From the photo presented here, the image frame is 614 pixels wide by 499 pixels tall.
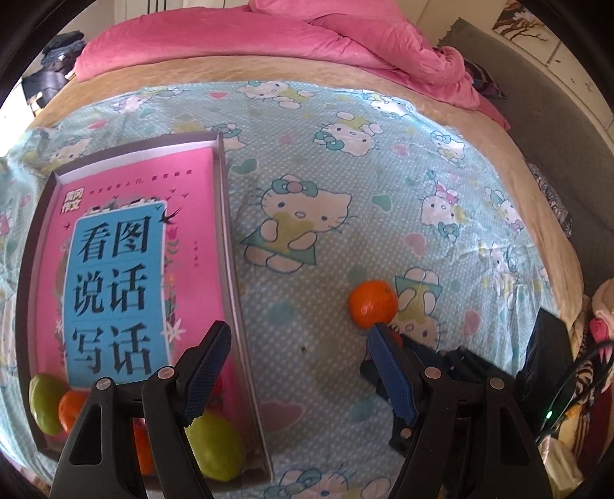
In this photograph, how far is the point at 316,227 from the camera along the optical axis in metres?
0.226

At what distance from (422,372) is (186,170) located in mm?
249

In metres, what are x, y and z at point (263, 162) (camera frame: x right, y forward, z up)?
(-0.044, 0.246, 0.112)

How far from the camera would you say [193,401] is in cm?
6.6

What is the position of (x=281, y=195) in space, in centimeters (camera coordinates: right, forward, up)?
(-2.1, 23.3, 6.9)

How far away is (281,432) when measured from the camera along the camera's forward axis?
148 millimetres

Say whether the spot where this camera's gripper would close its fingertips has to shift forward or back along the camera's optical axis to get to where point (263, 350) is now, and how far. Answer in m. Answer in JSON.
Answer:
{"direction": "forward", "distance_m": 0.040}

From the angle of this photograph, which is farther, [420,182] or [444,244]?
[420,182]

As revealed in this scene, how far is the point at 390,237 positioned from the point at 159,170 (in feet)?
0.844

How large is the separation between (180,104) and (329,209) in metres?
0.280

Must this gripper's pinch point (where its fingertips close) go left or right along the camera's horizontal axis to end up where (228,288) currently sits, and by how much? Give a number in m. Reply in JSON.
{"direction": "left", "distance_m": 0.056}

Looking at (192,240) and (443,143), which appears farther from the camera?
(443,143)

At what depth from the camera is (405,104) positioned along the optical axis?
0.358 metres

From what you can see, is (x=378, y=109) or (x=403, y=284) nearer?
(x=403, y=284)

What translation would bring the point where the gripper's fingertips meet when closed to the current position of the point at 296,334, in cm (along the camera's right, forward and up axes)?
(-0.4, 5.1, -2.2)

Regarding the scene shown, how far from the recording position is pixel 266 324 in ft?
0.586

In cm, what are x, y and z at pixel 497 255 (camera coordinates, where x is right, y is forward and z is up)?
(31.4, 28.6, 1.2)

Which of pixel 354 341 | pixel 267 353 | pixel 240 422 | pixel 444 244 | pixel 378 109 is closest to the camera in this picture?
pixel 240 422

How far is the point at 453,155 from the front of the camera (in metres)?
0.380

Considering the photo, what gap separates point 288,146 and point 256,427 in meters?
0.288

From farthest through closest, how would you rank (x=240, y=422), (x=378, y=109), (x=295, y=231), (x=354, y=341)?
(x=378, y=109), (x=295, y=231), (x=354, y=341), (x=240, y=422)

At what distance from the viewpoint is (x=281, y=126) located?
28.3 cm

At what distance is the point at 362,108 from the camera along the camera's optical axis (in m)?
0.355

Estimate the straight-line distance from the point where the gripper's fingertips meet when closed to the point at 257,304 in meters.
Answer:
0.063

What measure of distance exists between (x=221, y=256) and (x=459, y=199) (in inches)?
14.10

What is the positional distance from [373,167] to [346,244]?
13.4 centimetres

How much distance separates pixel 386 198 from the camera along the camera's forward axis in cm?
26.7
